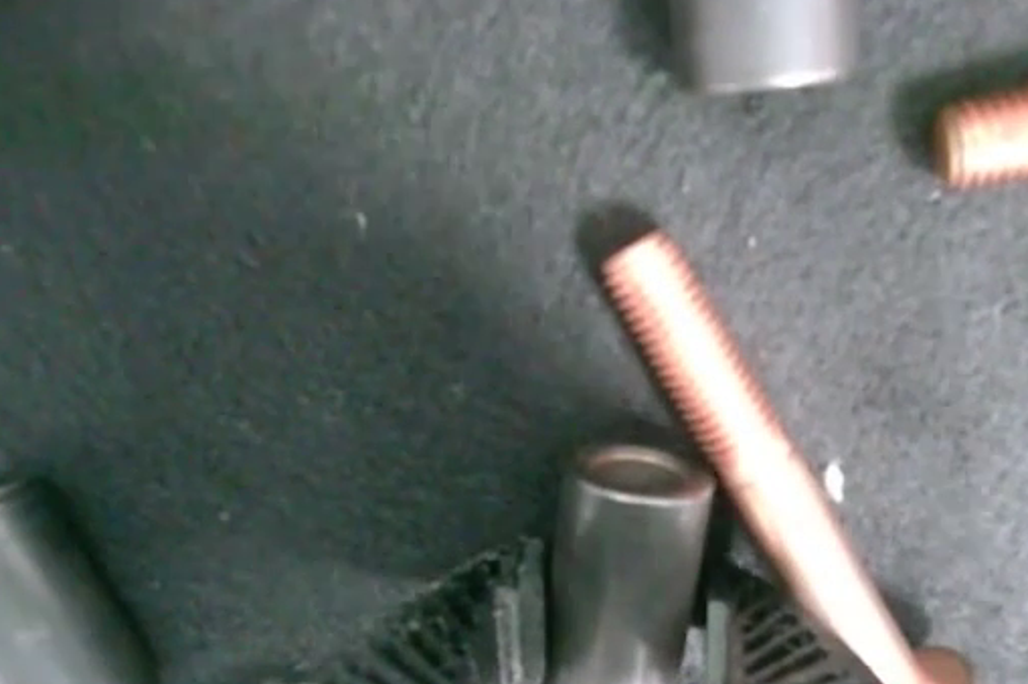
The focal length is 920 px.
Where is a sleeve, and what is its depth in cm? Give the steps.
Pixel: (628, 591)
Edges: (549, 585), (693, 610)
Span in the image = √((693 − 549)² + (610 − 585)²) = 146 px
Actual span ≈ 2.0 cm
Distance = focal length × actual span ÷ span in the image = 920 × 2.0 ÷ 146 = 12.6 cm
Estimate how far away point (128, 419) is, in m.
0.143
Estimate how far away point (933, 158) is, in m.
0.123
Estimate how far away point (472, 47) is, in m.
0.120
